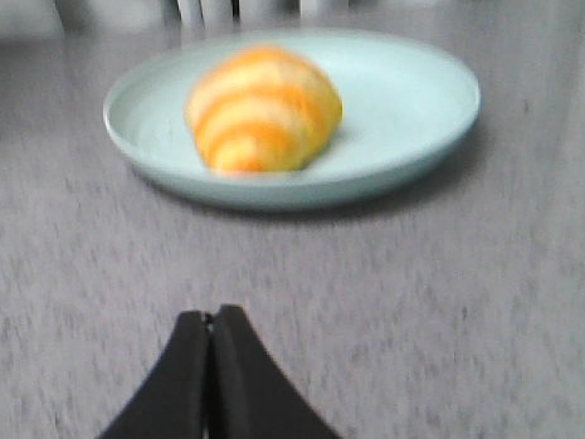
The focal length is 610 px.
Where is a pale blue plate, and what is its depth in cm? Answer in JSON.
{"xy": [413, 87], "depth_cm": 36.6}
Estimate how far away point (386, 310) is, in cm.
22.4
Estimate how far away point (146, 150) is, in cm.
34.5
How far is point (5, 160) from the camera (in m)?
0.359
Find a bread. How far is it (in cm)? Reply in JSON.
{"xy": [264, 110], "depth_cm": 29.2}
